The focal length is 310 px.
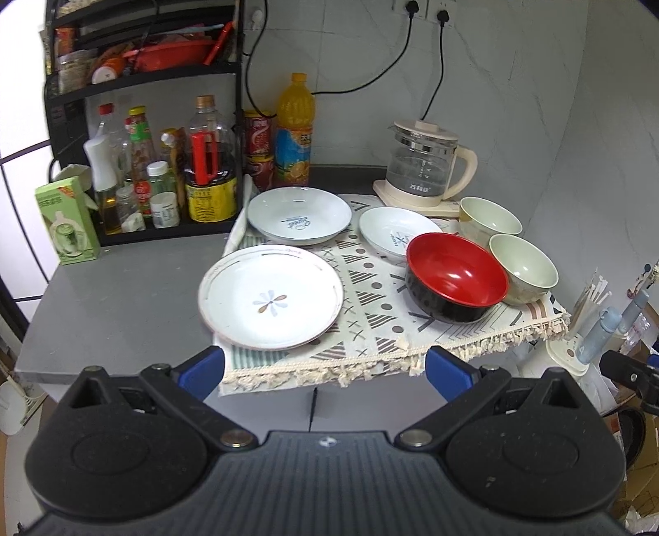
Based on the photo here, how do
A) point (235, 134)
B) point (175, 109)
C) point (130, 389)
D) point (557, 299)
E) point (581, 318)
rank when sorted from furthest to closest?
point (557, 299) → point (581, 318) → point (175, 109) → point (235, 134) → point (130, 389)

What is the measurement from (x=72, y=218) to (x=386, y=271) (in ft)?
1.83

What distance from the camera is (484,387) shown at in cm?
7.9

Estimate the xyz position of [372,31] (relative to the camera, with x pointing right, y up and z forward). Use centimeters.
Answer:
(10.2, 53.7, 51.8)

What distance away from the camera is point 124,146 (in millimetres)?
461

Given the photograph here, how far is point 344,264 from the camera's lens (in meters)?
0.50

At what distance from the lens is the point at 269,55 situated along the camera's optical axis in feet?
1.69

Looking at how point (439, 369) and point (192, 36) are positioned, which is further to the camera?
point (192, 36)

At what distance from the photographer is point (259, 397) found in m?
0.43

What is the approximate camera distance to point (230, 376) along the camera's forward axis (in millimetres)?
333

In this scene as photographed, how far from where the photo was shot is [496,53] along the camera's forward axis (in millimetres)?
580

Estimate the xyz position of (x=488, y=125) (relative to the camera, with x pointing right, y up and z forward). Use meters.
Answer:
(0.479, 0.439, 0.736)

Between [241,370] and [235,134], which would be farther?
[235,134]

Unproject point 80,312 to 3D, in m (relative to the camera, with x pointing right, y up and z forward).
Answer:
(-0.388, -0.062, 0.365)

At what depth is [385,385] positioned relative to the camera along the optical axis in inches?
19.39

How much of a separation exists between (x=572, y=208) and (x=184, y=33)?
4.135ft

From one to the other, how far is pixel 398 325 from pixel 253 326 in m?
0.20

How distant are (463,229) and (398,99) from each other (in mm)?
358

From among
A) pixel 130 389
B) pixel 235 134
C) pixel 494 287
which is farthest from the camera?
pixel 235 134

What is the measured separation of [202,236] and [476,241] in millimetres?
530

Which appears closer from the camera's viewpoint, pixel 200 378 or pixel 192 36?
pixel 200 378

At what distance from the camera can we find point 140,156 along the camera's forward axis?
455mm

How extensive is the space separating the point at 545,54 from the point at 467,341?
3.087ft
